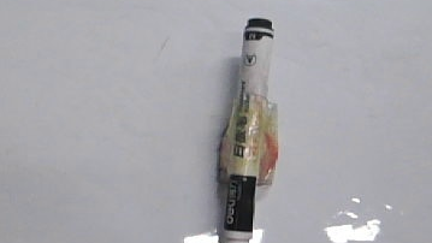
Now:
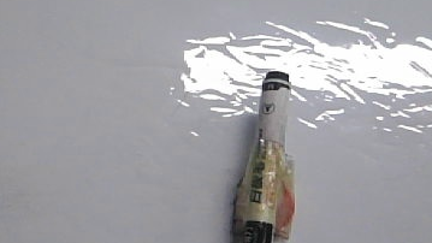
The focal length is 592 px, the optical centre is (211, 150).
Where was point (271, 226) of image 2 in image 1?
[254, 179]
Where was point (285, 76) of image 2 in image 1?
[267, 23]
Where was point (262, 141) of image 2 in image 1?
[245, 94]
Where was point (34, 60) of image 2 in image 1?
[9, 9]
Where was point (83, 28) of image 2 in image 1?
out of view
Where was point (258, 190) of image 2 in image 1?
[241, 145]
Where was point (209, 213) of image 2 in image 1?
[195, 160]
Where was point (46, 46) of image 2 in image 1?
out of view
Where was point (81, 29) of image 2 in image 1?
out of view
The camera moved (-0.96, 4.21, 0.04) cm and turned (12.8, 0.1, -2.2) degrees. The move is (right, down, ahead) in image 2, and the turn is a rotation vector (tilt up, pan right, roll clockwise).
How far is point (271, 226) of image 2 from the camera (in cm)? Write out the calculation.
In image 1: (254, 179)
Lens distortion: small
With the camera's turn undone = (254, 179) rotated by (-12.8, -0.1, 2.2) degrees = (251, 317)
Disparity in y = 317 − 226 = 91 px
Pixels from centre = 317 − 150 = 167 px
Depth = (focal length × move down − pixels from centre × move ahead) / disparity = (592 × 4.21 − 167 × 0.04) / 91 = (2492.32 − 6.68) / 91 = 2485.64 / 91 = 27.3 cm
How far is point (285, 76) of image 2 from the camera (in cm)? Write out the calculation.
In image 1: (267, 23)
Lens distortion: small
With the camera's turn undone = (267, 23) rotated by (-12.8, -0.1, 2.2) degrees = (267, 159)
Disparity in y = 159 − 76 = 83 px
Pixels from centre = 159 − 150 = 9 px
Depth = (focal length × move down − pixels from centre × move ahead) / disparity = (592 × 4.21 − 9 × 0.04) / 83 = (2492.32 − 0.36) / 83 = 2491.96 / 83 = 30.0 cm
